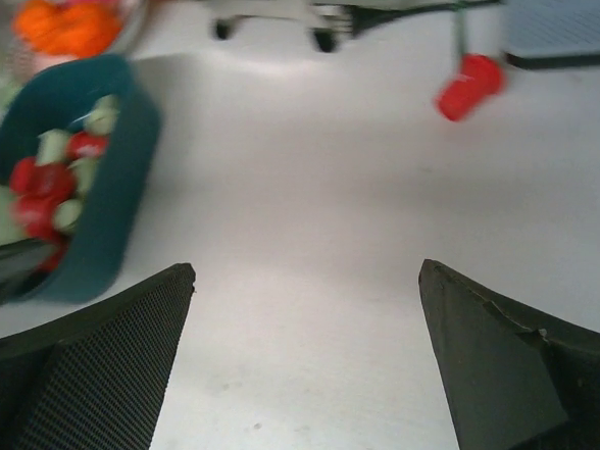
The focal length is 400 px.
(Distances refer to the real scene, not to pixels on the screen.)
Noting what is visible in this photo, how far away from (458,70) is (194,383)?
30.0 centimetres

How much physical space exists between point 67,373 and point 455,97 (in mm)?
286

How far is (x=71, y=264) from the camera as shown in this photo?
30.6 centimetres

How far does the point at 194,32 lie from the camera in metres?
0.467

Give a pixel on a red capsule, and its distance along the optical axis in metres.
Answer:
[468, 85], 0.281 metres

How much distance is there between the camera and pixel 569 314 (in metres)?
0.230

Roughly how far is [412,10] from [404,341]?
287 mm

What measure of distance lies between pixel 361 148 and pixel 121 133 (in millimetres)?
208

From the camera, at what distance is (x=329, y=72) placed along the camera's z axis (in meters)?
0.369

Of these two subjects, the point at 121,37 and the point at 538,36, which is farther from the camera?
the point at 121,37

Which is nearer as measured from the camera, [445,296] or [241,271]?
[445,296]

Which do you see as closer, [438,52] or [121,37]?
[438,52]

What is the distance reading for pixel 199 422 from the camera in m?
0.281

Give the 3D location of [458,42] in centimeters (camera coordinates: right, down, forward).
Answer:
(13.2, -15.2, 33.0)

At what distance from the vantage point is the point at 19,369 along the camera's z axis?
2.51 inches

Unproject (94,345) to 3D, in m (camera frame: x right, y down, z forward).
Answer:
(-0.044, 0.026, 0.085)

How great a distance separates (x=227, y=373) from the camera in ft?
0.946

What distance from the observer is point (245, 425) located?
0.269m
